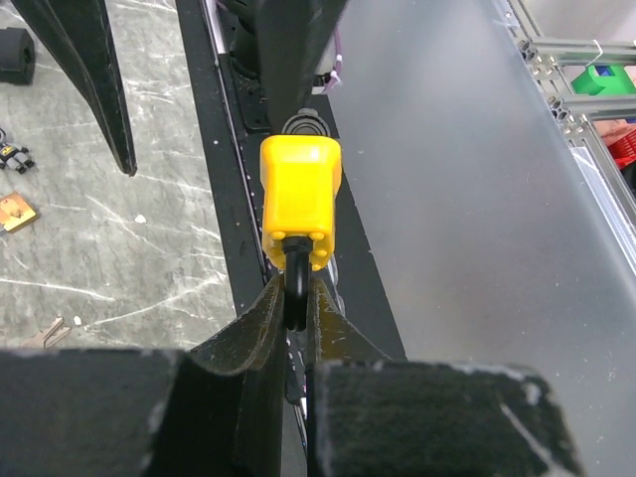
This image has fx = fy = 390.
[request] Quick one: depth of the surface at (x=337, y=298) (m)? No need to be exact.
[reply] approximately 0.40 metres
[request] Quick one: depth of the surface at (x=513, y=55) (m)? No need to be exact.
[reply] approximately 0.64 metres
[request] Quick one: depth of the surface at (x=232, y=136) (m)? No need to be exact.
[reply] approximately 0.44 metres
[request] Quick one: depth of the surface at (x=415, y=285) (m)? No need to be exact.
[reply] approximately 0.43 metres
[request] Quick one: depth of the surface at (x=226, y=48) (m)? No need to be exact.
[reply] approximately 0.48 metres
